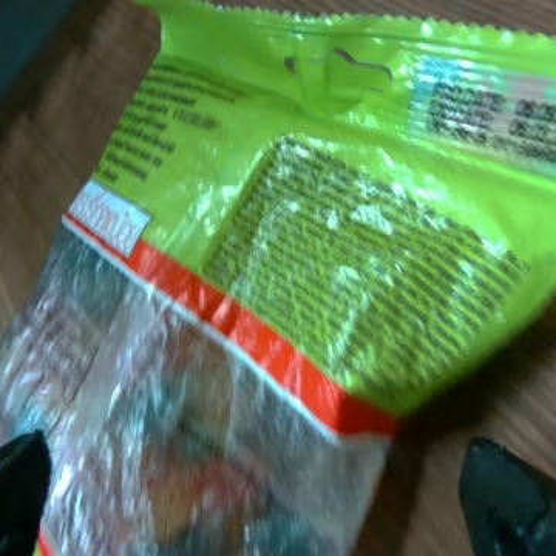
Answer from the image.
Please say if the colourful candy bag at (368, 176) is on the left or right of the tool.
Right.
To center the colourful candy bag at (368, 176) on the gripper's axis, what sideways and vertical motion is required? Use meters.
0.024 m right / 0.046 m up.
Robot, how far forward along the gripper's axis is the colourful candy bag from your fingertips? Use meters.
Around 0.035 m.
